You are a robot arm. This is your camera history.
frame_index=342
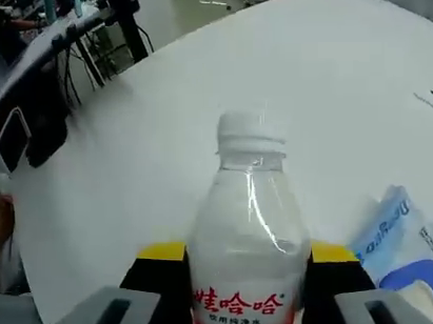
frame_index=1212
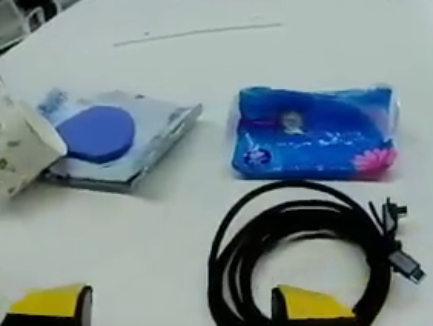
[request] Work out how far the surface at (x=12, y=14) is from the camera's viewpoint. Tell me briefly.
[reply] About 235.9 centimeters.
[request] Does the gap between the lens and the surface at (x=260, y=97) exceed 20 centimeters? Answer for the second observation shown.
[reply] yes
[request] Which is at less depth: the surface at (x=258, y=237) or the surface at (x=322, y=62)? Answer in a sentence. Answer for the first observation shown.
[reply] It looks like the surface at (x=258, y=237) is nearer.
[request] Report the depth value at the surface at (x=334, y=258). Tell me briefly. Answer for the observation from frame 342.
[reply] 8.1 centimeters or so.
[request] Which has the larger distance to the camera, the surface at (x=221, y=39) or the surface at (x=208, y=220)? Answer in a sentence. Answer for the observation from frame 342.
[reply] The surface at (x=221, y=39) is further.
